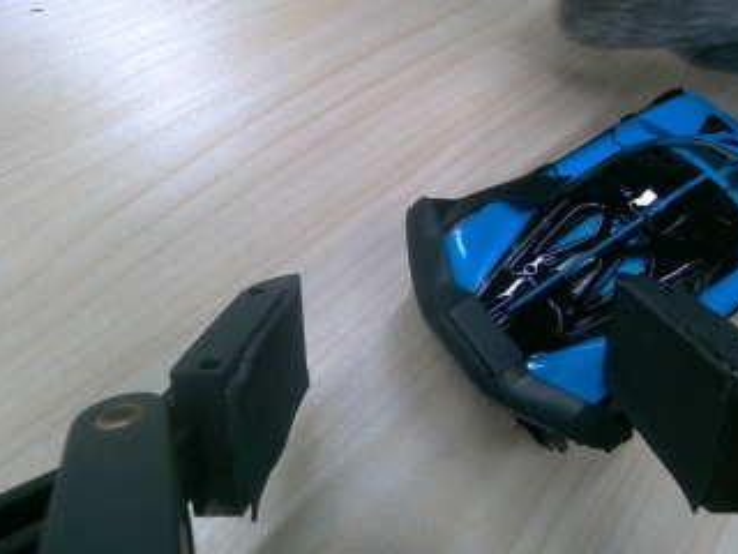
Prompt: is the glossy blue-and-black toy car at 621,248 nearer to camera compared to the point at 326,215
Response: Yes

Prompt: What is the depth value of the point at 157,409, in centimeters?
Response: 6.8 centimeters

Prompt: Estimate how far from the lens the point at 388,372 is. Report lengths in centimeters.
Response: 13.3 centimeters

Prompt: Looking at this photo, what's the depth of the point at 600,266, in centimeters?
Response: 12.0 centimeters

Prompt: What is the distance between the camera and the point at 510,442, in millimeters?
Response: 125 millimeters

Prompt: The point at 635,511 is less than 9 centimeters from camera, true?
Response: No

